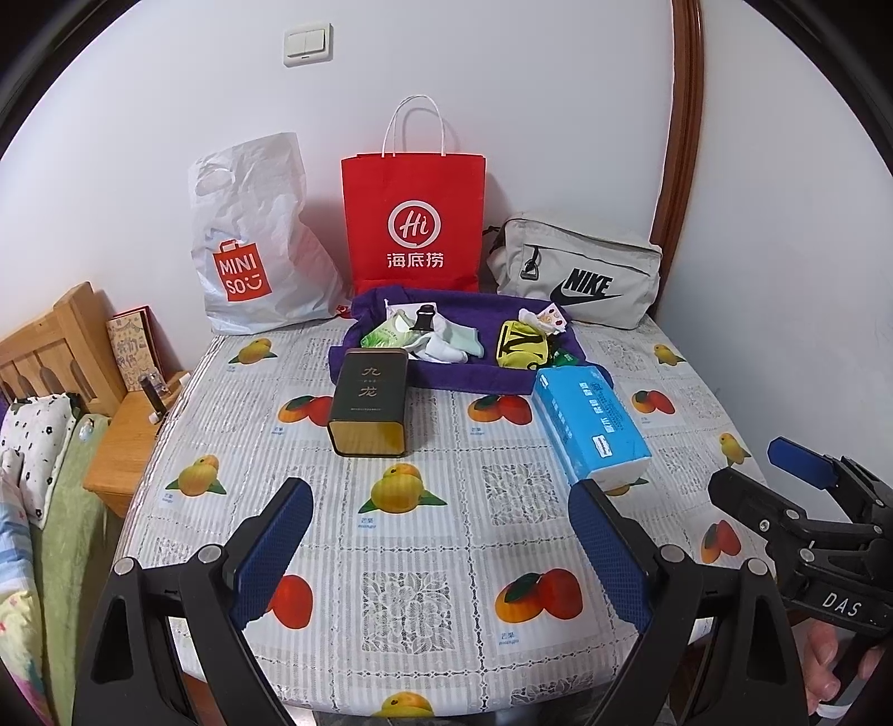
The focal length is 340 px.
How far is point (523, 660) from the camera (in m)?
0.216
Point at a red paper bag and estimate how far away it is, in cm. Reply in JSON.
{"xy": [413, 223], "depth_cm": 51.1}
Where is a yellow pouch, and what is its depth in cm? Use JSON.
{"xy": [522, 346], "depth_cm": 48.8}
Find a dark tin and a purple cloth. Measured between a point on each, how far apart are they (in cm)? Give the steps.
Dark tin: at (371, 402), depth ≈ 35.0 cm
Purple cloth: at (463, 380), depth ≈ 44.7 cm
Offset across the image ≈ 10.4 cm
Depth offset = 44.7 - 35.0 = 9.7 cm
Total distance = √(offset across the image² + depth offset²) = √(10.4² + 9.7²) = 14.2 cm
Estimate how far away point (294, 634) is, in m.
0.222
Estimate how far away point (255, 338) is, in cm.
52.9
